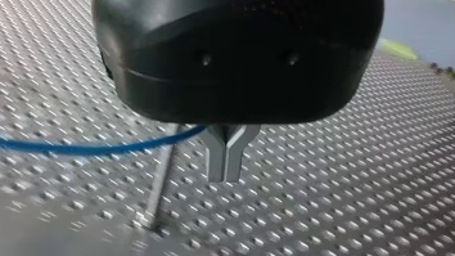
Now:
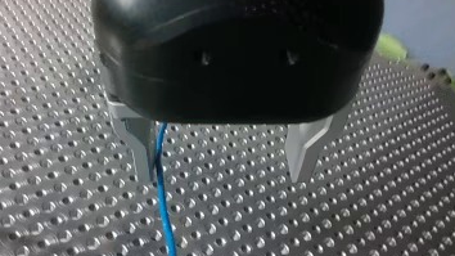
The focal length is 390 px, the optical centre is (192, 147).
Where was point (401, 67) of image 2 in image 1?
[410, 67]
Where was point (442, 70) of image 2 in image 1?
[449, 68]
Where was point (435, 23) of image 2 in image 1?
[442, 37]
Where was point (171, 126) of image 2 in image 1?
hidden
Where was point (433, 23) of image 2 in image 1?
[441, 37]
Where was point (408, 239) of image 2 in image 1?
[406, 153]
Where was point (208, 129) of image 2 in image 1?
hidden
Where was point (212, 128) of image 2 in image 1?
hidden
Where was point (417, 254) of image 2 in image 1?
[413, 161]
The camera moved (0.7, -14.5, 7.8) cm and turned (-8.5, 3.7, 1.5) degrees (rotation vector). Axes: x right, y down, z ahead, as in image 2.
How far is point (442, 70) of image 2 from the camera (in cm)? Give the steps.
In image 1: (449, 68)
Lens distortion: small
Corrected for the turn = (449, 68) rotated by (8.5, -3.7, -1.5) degrees = (421, 3)
Disparity in y = 3 - 70 = -67 px
Pixels from centre = 3 - 147 = -144 px
Depth = (focal length * move down - pixels from centre * move ahead) / disparity = (390 * (-14.5) - (-144) * 7.8) / (-67) = (-5655 - (-1123.2)) / (-67) = -4531.8 / (-67) = 67.6 cm
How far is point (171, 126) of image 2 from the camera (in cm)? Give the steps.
In image 1: hidden, so can't triangulate
Estimated depth ~ 38.9 cm
